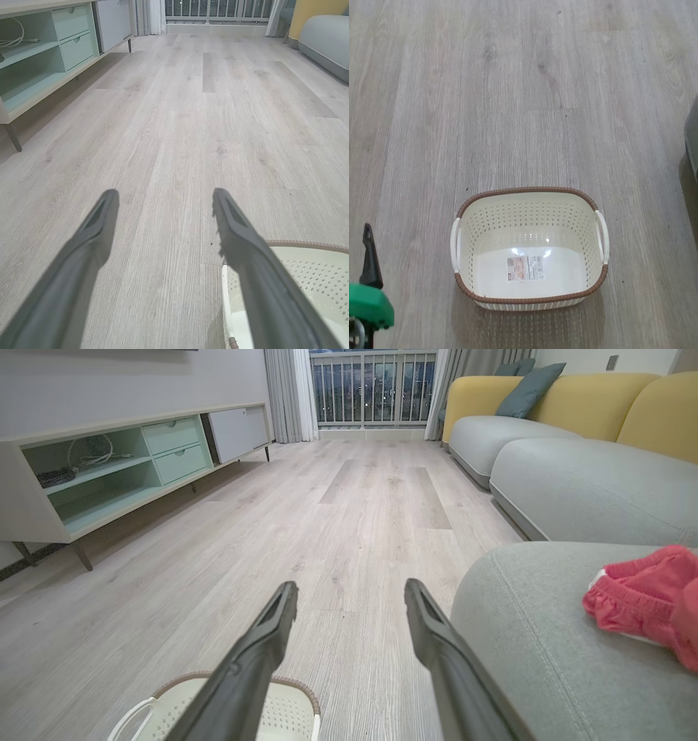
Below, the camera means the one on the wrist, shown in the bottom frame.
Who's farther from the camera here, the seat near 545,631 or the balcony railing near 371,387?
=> balcony railing
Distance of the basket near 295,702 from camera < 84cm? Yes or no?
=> yes
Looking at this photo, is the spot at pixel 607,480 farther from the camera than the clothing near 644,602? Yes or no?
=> yes
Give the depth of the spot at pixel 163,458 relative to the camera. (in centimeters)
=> 144
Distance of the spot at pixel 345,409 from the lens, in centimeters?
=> 383
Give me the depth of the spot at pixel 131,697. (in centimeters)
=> 63
